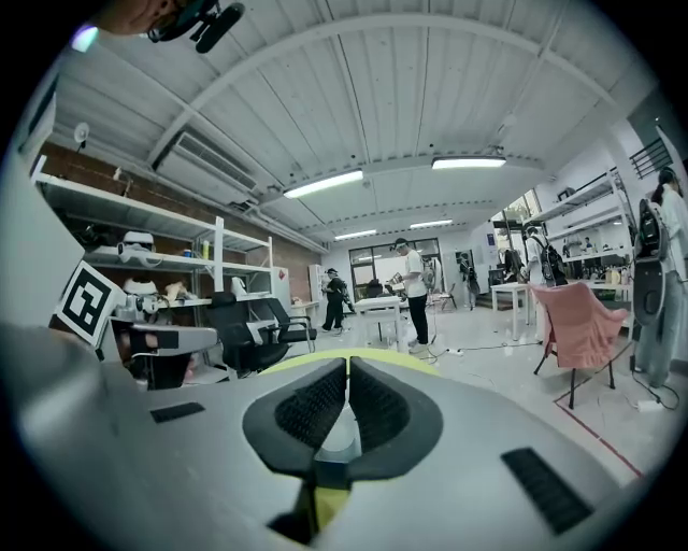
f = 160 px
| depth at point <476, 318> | 324.8 centimeters |
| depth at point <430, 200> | 382.6 centimeters |
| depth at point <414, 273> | 208.7 centimeters |
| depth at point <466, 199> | 369.6 centimeters |
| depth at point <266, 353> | 149.0 centimeters |
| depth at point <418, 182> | 302.5 centimeters |
